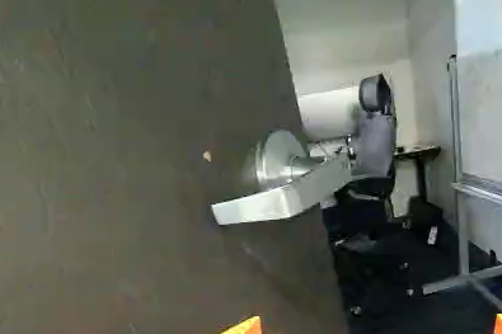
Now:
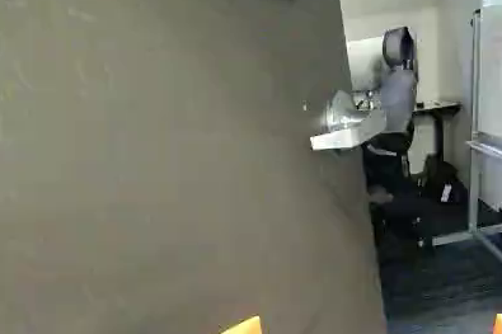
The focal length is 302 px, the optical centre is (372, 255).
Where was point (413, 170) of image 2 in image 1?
[397, 213]
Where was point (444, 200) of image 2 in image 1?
[430, 242]
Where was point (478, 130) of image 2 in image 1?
[463, 172]
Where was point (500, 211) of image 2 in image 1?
[491, 253]
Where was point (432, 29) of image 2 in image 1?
[407, 77]
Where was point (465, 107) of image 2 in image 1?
[447, 149]
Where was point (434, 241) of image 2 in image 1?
[424, 290]
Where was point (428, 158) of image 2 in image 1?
[412, 200]
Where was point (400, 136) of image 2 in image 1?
[382, 180]
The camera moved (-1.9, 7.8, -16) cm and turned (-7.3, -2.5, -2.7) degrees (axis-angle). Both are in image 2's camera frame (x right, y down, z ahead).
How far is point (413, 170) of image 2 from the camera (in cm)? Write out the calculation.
Same point in image 1: (397, 213)
Lens distortion: small
Corrected for the turn = (397, 213) rotated by (7.3, 2.5, 2.7) degrees = (414, 174)
Parallax in y = 174 − 170 = 4 px, too small to triangulate
Depth ≈ 308.8 cm
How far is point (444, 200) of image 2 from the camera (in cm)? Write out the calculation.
Same point in image 1: (430, 242)
Lens distortion: small
Corrected for the turn = (430, 242) rotated by (7.3, 2.5, 2.7) degrees = (446, 206)
Parallax in y = 206 − 200 = 6 px, too small to triangulate
Depth ≈ 252.5 cm
